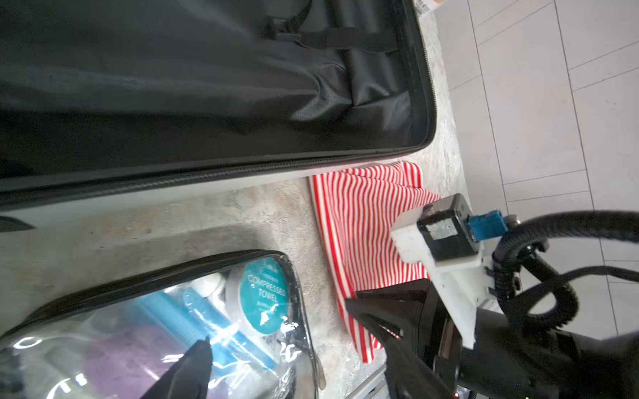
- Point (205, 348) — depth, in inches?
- 3.1 in.
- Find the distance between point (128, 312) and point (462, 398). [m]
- 0.266 m.
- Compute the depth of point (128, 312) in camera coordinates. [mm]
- 153 mm.
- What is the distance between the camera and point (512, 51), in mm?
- 558 mm.
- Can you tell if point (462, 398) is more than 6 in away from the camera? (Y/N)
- Y.
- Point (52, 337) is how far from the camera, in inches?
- 5.1 in.
